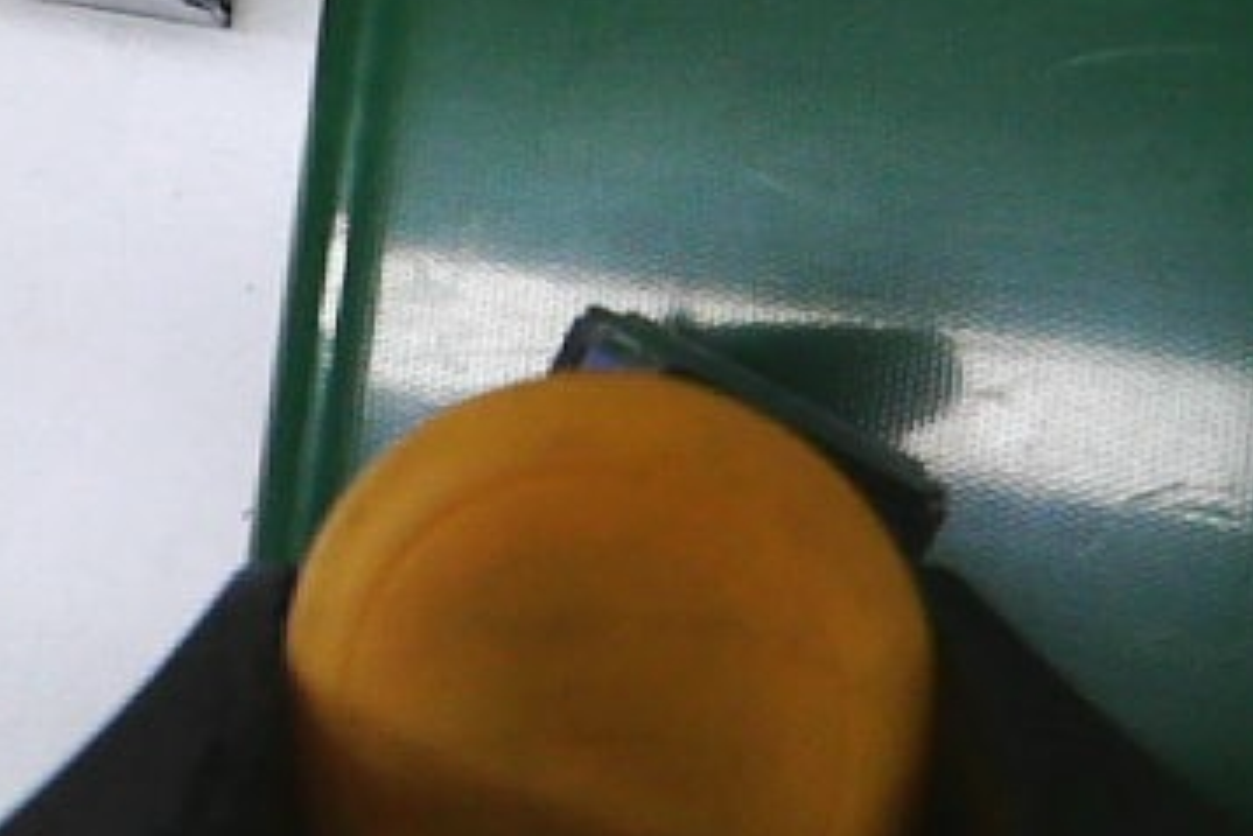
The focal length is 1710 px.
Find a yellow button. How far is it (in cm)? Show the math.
Location: (610, 641)
Endpoints: (299, 713), (929, 713)
Size in the image = 929 - 299 = 630 px
Physical size ≈ 3.8 cm
Distance = focal length × physical size / size in the image = 1710 × 3.8 / 630 = 10.3 cm
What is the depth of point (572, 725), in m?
0.100
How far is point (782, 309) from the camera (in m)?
0.187
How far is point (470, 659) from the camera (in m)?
0.101
